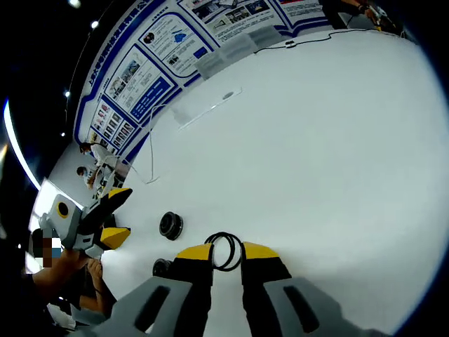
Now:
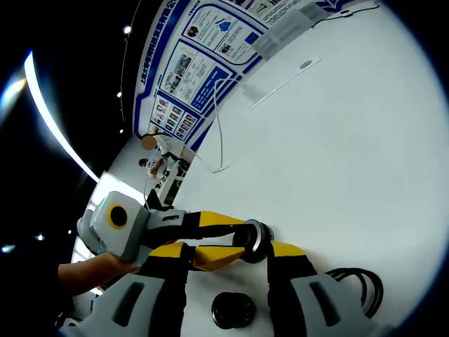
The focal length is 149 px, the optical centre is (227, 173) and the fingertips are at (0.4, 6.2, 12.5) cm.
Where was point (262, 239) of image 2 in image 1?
[174, 224]
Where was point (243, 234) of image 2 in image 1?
[164, 221]
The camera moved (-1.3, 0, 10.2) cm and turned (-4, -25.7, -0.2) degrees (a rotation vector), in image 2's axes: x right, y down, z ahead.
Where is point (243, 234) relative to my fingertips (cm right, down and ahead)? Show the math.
In image 1: (164, 221)
Lens distortion: too large to triangulate
Estimated depth ~ 13.3 cm
Right of the camera ~ 1.6 cm
Down from the camera ~ 5.8 cm
Offset = (right, down, depth) - fingertips = (1.6, 5.8, 13.3) - (0.4, 6.2, 12.5) = (1.2, -0.4, 0.8) cm
If I closed now, would that point be between the fingertips? maybe
